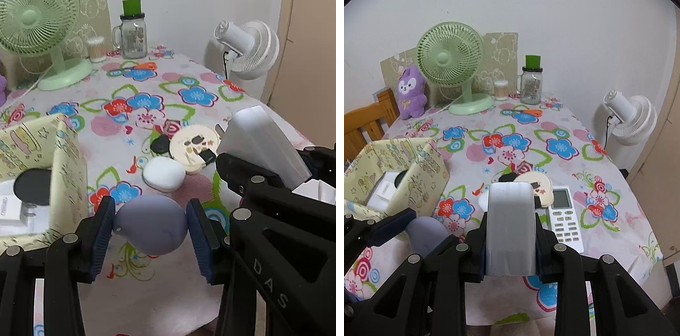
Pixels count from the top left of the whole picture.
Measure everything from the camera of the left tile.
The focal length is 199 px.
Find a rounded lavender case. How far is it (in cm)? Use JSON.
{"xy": [152, 223], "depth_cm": 10.6}
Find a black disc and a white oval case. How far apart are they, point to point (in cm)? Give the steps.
Black disc: pixel (33, 186), depth ≈ 22.9 cm
White oval case: pixel (164, 174), depth ≈ 25.0 cm
Gap in the image plane ≈ 17.3 cm
Depth gap = 25.0 − 22.9 = 2.1 cm
Straight-line distance = √(gap in the image plane² + depth gap²) = √(17.3² + 2.1²) = 17.4 cm
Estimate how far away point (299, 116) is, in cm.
103.1
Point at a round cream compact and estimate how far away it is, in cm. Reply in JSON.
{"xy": [193, 147], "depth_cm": 27.8}
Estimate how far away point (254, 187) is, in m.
0.080
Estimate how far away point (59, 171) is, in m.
0.162
